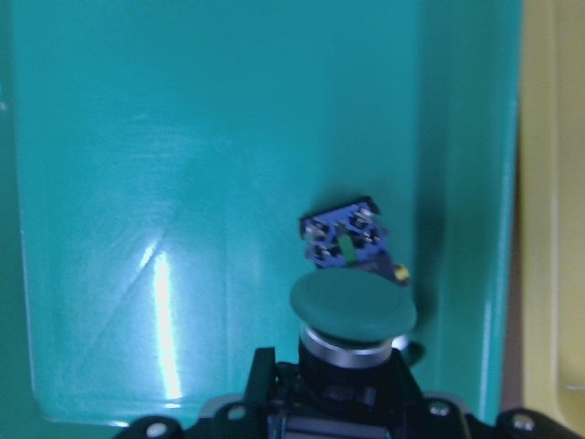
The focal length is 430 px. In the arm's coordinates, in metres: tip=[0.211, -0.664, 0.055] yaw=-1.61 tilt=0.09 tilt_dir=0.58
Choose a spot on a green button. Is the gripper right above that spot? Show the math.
Green button: at (348, 304)
Where the gripper would land: (325, 372)
Error right in the image ~ 0.007 m
Error up in the image ~ 0.030 m
Image right, in the arm's axes = (cos(yaw), sin(yaw)) = (cos(-1.61), sin(-1.61)) = (-0.039, -0.999)
Image up, in the arm's axes = (-sin(yaw), cos(yaw)) = (0.999, -0.039)
Move = error right * image right + error up * image up = 0.007 * (-0.039, -0.999) + 0.030 * (0.999, -0.039) = (0.030, -0.008) m
New position = tip + move = (0.211, -0.664) + (0.030, -0.008) = (0.241, -0.672) m
Length of the move = sqrt(0.030**2 + (-0.008)**2) = 0.031 m
Lined up (within 0.02 m)? 0.031 >= 0.02, so no
